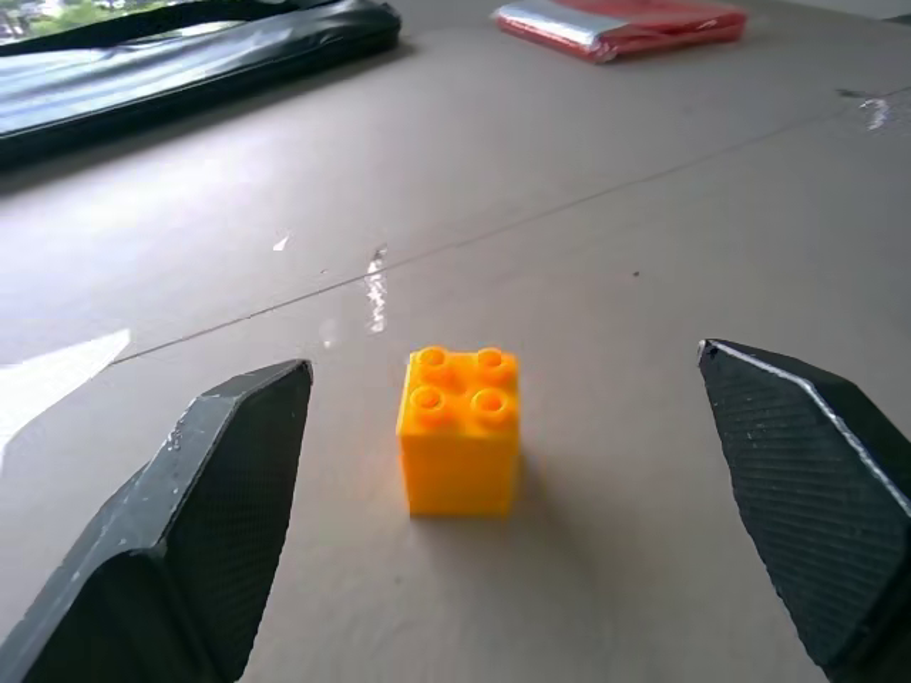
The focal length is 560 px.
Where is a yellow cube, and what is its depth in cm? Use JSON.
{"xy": [457, 430], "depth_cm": 14.1}
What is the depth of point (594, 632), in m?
0.14
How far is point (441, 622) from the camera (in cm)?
13.8
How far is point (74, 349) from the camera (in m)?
0.22
